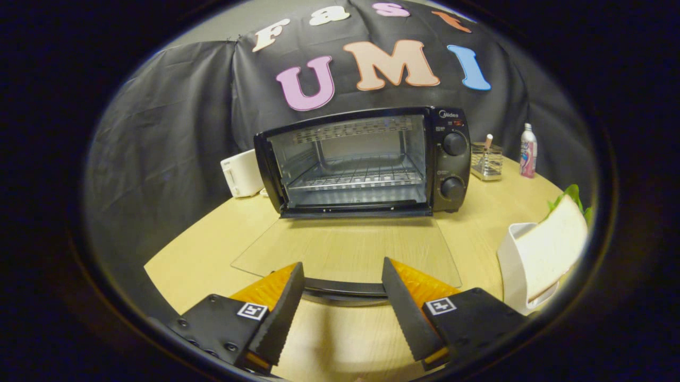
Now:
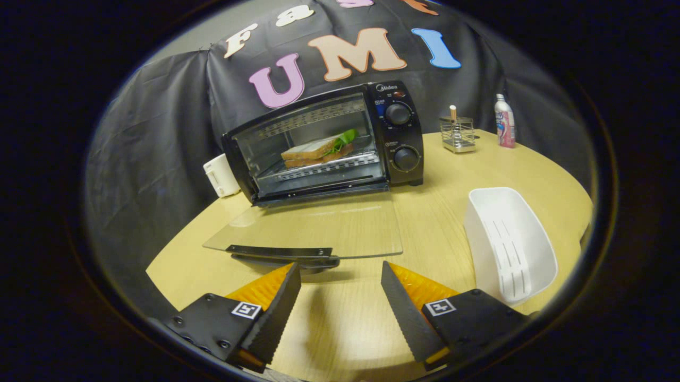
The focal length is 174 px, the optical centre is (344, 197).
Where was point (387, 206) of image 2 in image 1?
[428, 232]
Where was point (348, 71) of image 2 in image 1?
[382, 82]
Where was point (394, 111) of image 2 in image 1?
[454, 141]
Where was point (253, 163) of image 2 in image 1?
[285, 170]
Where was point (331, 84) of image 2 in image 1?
[363, 93]
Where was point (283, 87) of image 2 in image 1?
[312, 90]
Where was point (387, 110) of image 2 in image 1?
[446, 138]
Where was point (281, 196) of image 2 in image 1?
[315, 211]
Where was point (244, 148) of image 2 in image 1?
[278, 152]
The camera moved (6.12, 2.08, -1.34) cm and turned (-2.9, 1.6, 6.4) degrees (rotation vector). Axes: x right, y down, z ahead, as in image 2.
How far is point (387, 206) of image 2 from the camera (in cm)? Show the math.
In image 1: (428, 232)
Lens distortion: too large to triangulate
Estimated depth ≈ 26.1 cm
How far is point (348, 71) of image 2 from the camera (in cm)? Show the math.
In image 1: (382, 82)
Lens distortion: too large to triangulate
Estimated depth ≈ 51.9 cm
